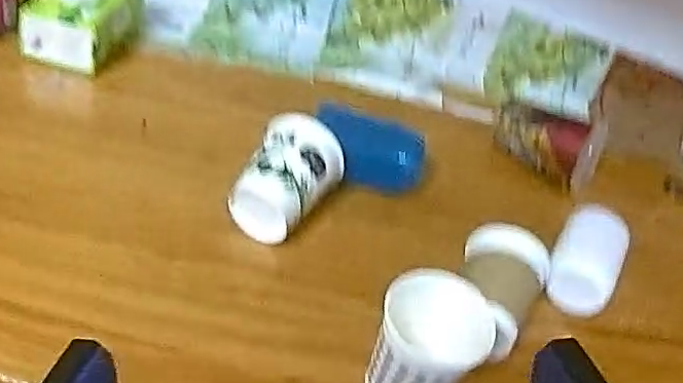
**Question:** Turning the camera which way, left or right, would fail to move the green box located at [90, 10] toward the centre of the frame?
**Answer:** right

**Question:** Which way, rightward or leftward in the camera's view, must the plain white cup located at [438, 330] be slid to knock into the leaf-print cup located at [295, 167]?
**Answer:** leftward

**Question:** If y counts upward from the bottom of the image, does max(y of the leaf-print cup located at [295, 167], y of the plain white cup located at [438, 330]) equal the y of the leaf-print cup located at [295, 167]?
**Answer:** yes

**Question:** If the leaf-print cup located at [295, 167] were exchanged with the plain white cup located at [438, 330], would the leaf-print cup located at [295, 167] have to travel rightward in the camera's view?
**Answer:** yes

